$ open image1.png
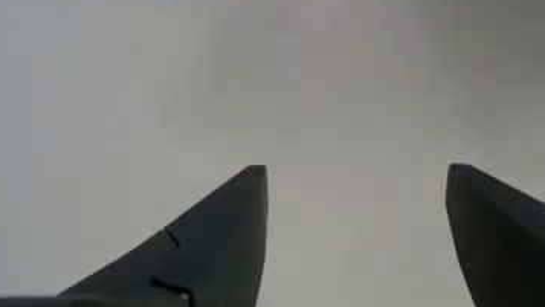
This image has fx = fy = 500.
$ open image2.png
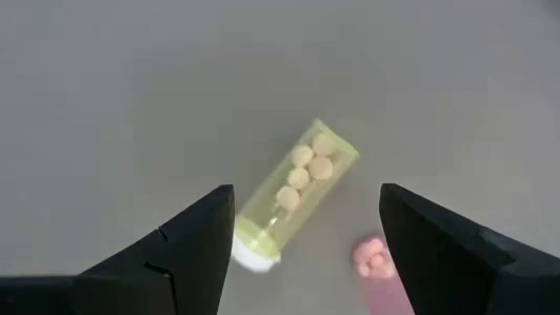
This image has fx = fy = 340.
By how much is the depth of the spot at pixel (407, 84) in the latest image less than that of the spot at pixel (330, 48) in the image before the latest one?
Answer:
2.3 inches
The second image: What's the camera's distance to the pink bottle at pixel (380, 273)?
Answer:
About 6.3 inches
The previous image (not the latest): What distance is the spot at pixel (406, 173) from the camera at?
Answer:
About 8.3 inches
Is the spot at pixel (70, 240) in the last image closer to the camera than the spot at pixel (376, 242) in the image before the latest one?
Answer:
Yes
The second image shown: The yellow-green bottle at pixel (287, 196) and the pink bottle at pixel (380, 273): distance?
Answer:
About 2.4 inches
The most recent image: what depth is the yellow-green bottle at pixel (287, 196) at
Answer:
About 5.7 inches
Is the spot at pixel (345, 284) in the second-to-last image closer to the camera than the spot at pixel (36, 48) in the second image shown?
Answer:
No
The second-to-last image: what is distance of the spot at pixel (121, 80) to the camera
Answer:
About 8.5 inches
